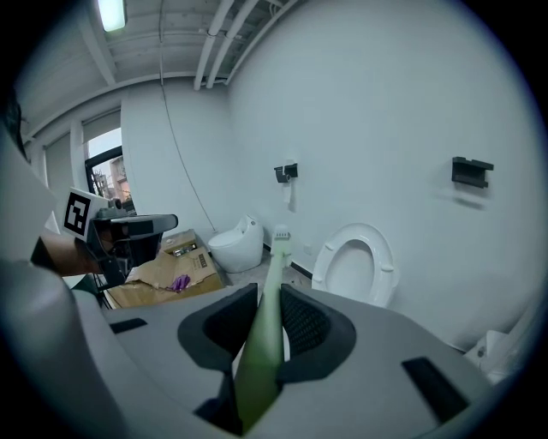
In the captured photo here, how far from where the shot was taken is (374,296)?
14.80 inches

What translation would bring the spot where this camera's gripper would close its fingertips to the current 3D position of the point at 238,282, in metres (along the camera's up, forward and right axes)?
(-0.629, 1.255, -0.361)

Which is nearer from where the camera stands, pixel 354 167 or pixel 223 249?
pixel 354 167

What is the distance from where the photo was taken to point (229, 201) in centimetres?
191.6

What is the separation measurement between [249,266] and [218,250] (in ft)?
1.41

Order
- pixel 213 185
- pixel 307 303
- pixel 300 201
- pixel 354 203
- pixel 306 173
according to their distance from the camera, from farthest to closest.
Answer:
pixel 213 185 > pixel 300 201 > pixel 306 173 > pixel 354 203 > pixel 307 303

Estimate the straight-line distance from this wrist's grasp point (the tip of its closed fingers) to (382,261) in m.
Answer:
0.49

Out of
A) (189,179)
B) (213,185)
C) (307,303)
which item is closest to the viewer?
(307,303)

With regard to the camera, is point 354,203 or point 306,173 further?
point 306,173

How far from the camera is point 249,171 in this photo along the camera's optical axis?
1.63 metres

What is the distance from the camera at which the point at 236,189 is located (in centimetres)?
193.3

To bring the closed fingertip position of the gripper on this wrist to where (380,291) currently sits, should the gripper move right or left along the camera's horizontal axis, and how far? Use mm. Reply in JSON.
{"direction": "right", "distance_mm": 416}

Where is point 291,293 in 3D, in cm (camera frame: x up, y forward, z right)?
(-5.3, 8.7, 1.5)

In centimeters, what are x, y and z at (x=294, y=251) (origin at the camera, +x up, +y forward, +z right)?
(-32.0, 136.8, 25.9)

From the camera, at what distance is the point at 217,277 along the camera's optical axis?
0.86m

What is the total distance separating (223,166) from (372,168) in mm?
1807

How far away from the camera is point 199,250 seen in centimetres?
119.2

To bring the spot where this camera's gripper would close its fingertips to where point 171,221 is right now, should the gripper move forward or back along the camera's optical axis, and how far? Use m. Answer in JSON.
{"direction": "forward", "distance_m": 0.073}

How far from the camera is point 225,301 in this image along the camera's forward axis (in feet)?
0.24

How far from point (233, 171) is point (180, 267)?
4.914 ft

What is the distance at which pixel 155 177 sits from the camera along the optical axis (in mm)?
1291

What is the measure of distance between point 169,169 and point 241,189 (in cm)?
106.6

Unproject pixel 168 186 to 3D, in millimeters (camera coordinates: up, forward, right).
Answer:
(470, 1408, -1352)

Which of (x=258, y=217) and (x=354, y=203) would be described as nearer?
(x=354, y=203)

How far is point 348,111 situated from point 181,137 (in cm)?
191.3

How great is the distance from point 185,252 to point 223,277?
0.55 metres

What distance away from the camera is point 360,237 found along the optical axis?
0.44 meters
